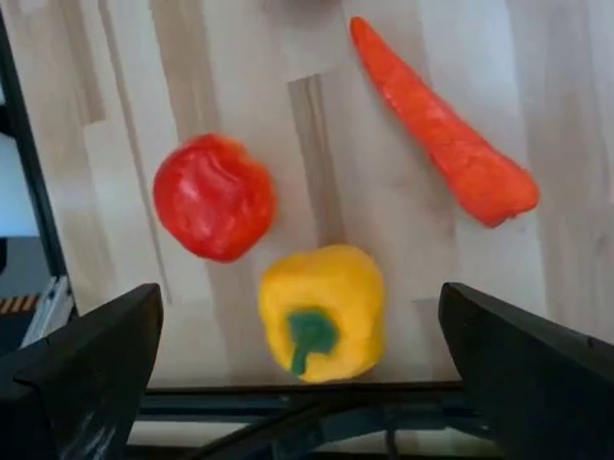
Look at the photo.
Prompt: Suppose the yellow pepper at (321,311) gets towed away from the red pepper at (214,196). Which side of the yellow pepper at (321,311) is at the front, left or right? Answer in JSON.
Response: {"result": "right"}

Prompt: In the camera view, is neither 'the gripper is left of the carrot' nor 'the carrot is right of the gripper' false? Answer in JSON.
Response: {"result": "yes"}

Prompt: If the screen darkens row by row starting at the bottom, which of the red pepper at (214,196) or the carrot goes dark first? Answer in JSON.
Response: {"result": "the red pepper"}

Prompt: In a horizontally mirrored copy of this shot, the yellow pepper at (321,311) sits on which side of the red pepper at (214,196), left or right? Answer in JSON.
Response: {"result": "left"}

